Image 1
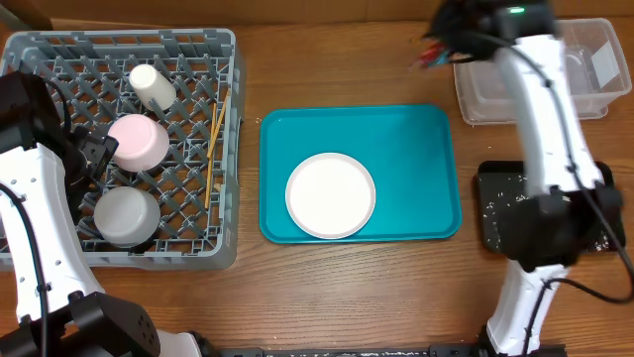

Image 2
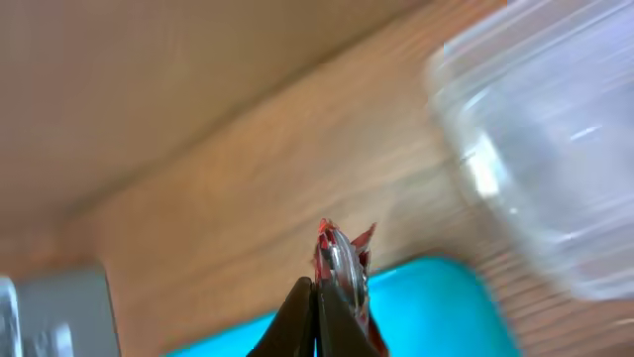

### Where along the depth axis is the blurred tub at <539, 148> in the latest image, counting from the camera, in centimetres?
Around 28.5cm.

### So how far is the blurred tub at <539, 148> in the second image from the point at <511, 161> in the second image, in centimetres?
Around 2.6cm.

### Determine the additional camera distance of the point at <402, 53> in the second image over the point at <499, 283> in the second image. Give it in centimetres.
Around 6.0cm.

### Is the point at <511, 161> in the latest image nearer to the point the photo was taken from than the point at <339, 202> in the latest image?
Yes.

